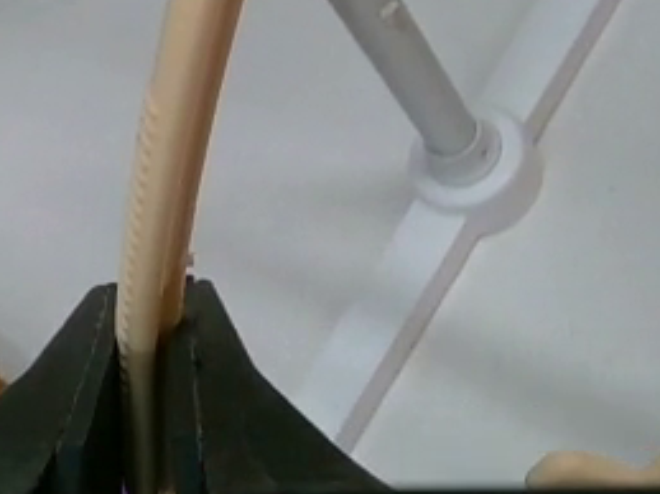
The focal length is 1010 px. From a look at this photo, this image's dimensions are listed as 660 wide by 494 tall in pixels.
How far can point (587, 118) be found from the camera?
1.607ft

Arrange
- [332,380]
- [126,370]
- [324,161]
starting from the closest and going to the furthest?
[126,370] < [332,380] < [324,161]

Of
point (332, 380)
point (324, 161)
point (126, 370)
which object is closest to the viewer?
point (126, 370)

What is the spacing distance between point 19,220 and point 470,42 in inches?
12.55

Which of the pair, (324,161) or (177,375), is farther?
(324,161)

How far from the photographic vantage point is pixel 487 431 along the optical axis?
444 millimetres

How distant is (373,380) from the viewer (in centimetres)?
45.6

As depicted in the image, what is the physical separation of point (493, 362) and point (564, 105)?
0.13 meters

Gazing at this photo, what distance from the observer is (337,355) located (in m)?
0.47

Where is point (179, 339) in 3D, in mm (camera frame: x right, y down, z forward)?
(-18, 11, 117)

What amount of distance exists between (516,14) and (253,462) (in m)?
0.49

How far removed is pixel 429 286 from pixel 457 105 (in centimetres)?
8.6

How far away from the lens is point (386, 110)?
1.821ft

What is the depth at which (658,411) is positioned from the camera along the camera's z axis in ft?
1.36

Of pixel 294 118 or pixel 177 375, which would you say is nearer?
pixel 177 375

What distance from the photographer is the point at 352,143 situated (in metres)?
0.55

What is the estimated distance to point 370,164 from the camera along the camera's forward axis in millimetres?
542

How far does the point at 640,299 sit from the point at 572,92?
11.3cm

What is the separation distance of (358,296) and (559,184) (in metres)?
0.11

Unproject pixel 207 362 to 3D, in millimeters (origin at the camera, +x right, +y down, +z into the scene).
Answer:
(-13, 12, 109)

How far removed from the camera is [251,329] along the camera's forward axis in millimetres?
527

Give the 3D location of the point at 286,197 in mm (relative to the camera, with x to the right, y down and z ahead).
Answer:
(-24, -28, 558)
